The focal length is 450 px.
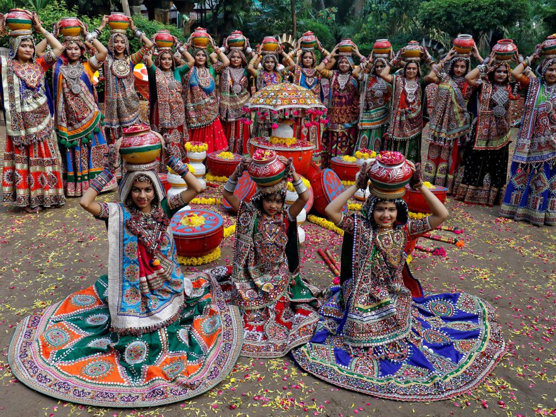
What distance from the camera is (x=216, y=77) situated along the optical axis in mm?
10175

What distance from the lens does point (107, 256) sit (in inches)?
236

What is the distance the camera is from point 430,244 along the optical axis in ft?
21.4

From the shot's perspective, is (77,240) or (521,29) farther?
(521,29)

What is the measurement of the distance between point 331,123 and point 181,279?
623 centimetres

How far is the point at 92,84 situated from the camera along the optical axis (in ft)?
26.4

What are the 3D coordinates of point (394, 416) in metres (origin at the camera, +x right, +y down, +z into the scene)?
(0.88, 1.57, 3.37)

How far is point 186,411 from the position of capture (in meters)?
3.41

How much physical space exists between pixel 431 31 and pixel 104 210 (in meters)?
19.6

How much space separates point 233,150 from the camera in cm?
1040

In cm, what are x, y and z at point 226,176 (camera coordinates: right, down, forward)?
(-99, -62, 874)

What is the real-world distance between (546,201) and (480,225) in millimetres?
1103

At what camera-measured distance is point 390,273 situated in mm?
4041

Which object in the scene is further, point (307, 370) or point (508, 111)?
point (508, 111)

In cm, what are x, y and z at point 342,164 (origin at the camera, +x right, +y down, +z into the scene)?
(117, -79, 805)

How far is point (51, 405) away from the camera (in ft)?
11.3

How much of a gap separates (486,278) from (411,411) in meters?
2.78

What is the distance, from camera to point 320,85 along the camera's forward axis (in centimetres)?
962

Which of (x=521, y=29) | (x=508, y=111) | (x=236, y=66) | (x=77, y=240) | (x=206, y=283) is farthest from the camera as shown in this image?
(x=521, y=29)

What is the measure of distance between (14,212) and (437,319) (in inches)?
260

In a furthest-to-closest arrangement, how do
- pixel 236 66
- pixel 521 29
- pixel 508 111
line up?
pixel 521 29
pixel 236 66
pixel 508 111

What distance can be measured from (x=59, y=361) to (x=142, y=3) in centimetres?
2340

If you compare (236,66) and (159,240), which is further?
(236,66)
